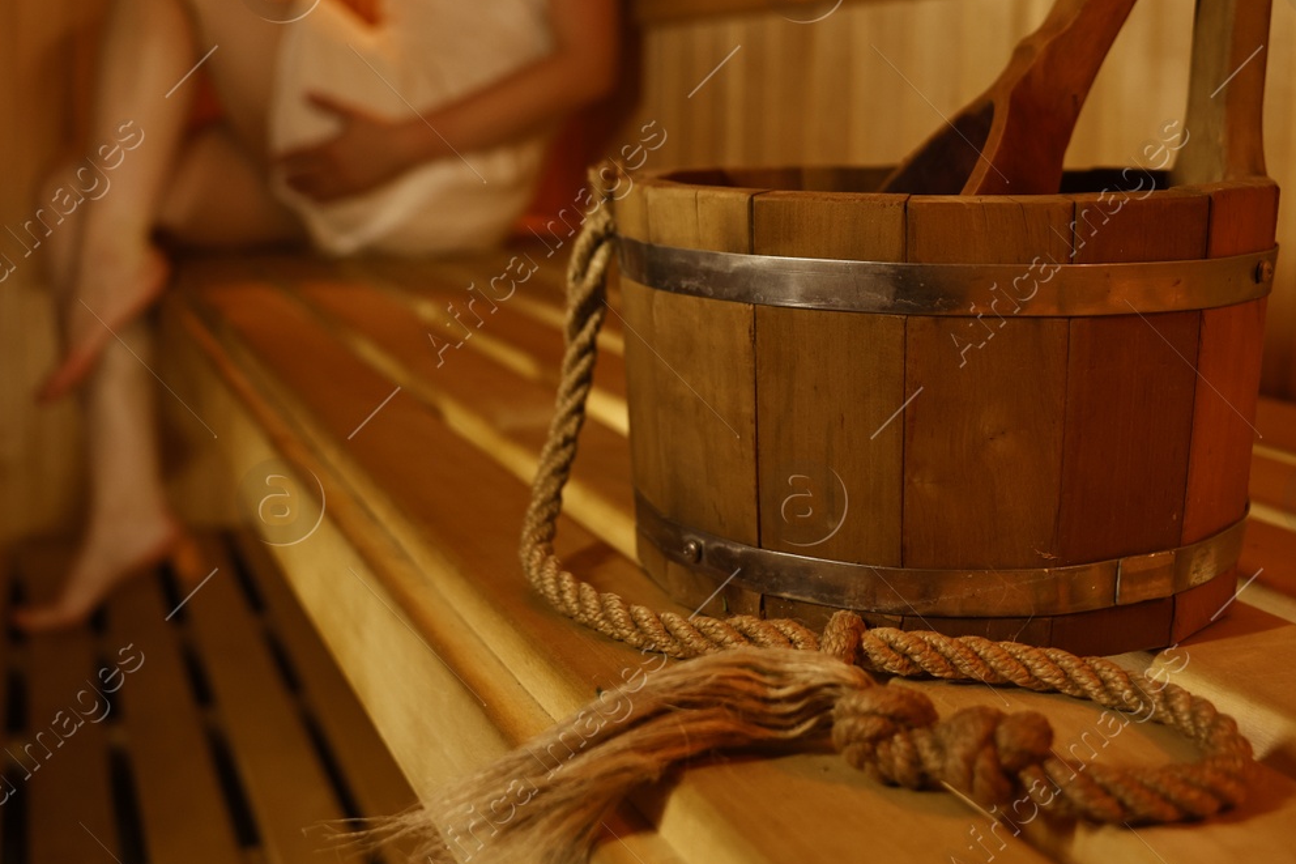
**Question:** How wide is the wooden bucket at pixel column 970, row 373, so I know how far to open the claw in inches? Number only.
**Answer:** 10.2

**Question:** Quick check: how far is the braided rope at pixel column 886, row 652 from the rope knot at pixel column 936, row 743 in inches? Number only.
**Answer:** 2.6

